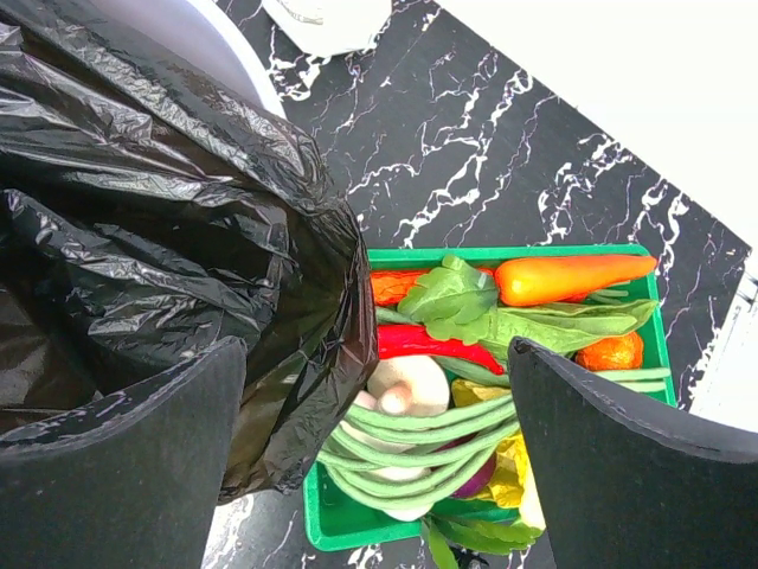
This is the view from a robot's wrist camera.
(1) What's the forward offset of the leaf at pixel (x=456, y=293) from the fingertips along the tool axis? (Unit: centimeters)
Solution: That'd be 19.4 cm.
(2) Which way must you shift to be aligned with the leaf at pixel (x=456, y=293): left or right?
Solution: My answer: right.
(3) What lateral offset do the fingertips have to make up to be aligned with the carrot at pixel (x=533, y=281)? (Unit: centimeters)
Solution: Maybe 14.1 cm right.
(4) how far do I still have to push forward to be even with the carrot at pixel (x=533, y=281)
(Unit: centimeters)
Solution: Around 20.0 cm to go.
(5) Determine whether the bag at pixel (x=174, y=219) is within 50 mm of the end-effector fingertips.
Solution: no
